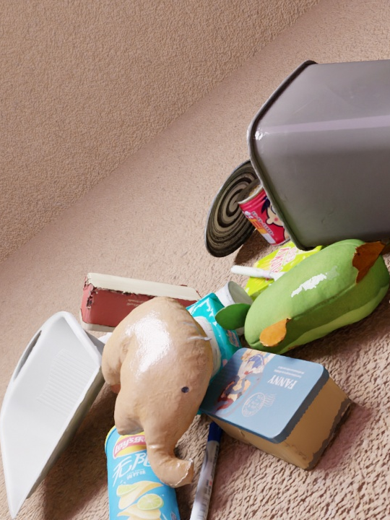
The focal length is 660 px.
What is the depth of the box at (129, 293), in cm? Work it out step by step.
Opposite edges: (83, 283), (198, 299)
True size ≈ 16.8 cm
Size in pixels = √((198 - 83)² + (299 - 283)²) = 116 px
Depth = focal length · true size / size in pixels = 660 · 16.8 / 116 = 95.6 cm
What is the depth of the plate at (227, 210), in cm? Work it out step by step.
Opposite edges: (236, 167), (230, 254)
True size ≈ 14.0 cm
Size in pixels = √((236 - 230)² + (254 - 167)²) = 87 px
Depth = focal length · true size / size in pixels = 660 · 14.0 / 87 = 106.2 cm
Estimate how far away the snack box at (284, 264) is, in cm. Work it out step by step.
Opposite edges: (251, 297), (321, 246)
True size ≈ 12.0 cm
Size in pixels = √((321 - 251)² + (297 - 246)²) = 87 px
Depth = focal length · true size / size in pixels = 660 · 12.0 / 87 = 91.0 cm
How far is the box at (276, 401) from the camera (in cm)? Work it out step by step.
Opposite edges: (215, 375), (337, 430)
True size ≈ 13.4 cm
Size in pixels = √((337 - 215)² + (430 - 375)²) = 134 px
Depth = focal length · true size / size in pixels = 660 · 13.4 / 134 = 66.0 cm
